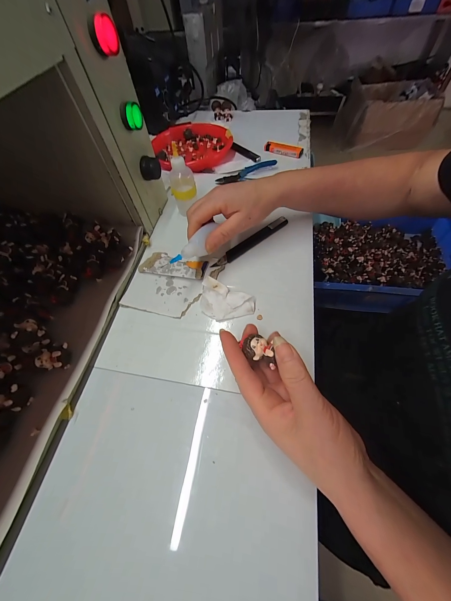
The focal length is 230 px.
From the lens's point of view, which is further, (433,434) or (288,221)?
(288,221)

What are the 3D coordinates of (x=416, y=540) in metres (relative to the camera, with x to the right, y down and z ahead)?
(0.132, 0.166, 0.161)

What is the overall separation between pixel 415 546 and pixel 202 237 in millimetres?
321

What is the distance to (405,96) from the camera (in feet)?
5.06

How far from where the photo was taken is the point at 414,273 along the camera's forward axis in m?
0.73

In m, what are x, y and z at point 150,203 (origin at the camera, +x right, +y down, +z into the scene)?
(-0.119, -0.153, 0.369)

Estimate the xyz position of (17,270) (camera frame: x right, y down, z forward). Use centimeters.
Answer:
(-28.2, -4.0, 31.6)

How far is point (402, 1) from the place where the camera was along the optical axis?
51.47 inches

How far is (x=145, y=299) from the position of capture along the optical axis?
0.32m

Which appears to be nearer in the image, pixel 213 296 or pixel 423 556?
pixel 423 556

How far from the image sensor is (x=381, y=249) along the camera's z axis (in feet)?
2.44

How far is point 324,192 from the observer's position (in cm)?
30.3

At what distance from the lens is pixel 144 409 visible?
0.48 m

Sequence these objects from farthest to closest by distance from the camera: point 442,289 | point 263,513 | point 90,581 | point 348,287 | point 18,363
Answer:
point 348,287, point 263,513, point 90,581, point 18,363, point 442,289

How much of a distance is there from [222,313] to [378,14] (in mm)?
2121

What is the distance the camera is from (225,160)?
0.48 m

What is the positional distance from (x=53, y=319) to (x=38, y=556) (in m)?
0.31

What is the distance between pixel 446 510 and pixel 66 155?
0.49m

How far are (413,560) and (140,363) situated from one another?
273 millimetres

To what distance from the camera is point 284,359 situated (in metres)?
0.19

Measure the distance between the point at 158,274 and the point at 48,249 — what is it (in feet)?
0.54

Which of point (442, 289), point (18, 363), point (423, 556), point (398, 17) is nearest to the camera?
point (423, 556)

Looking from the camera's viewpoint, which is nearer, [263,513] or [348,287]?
[263,513]
